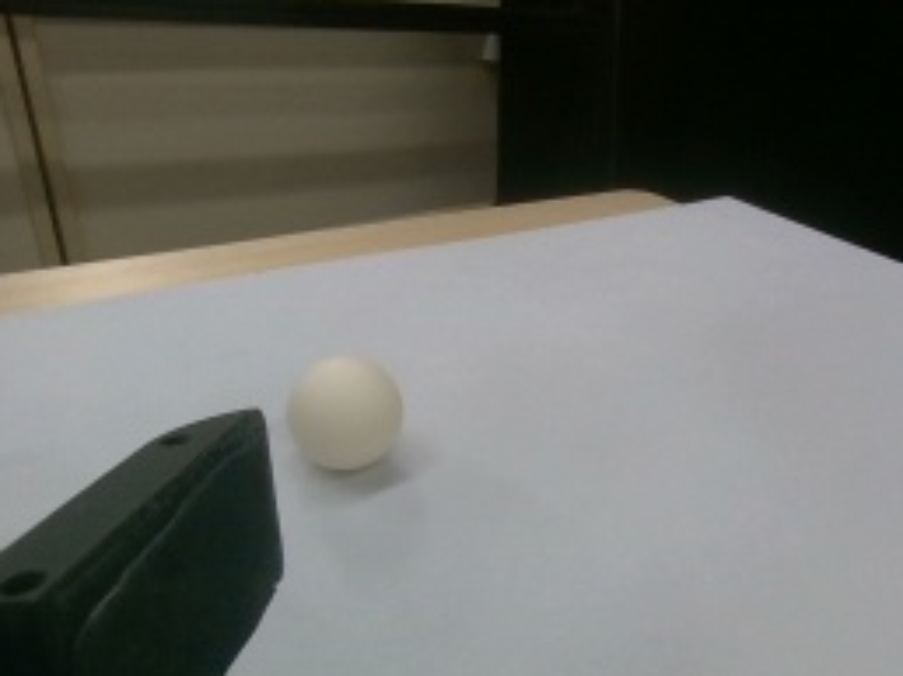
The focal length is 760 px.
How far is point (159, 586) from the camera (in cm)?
6.3
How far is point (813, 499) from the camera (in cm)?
29.1
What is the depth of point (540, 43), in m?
1.339
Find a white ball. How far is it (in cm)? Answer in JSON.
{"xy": [344, 411], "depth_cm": 25.4}
